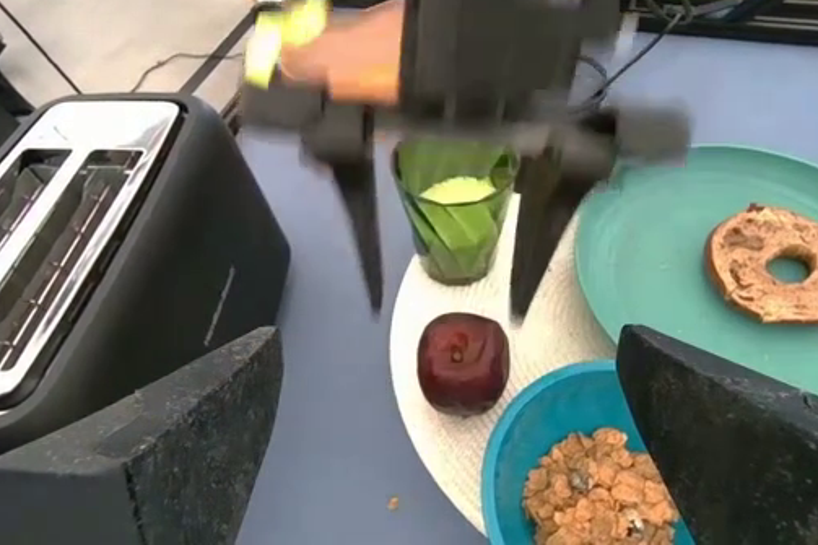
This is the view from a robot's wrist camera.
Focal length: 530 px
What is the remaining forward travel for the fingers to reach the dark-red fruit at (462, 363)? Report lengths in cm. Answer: It's 18 cm.
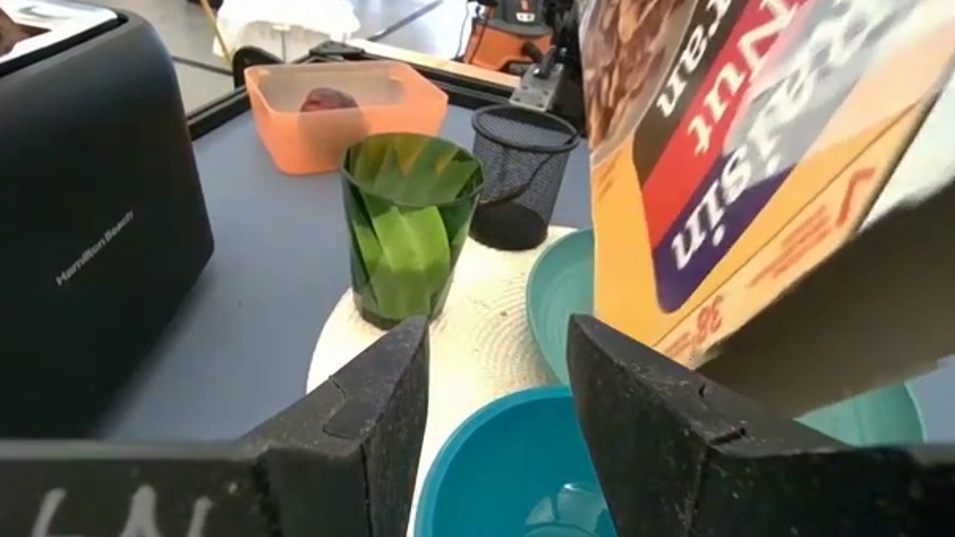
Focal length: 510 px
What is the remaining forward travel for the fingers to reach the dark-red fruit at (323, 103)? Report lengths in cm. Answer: It's 43 cm.
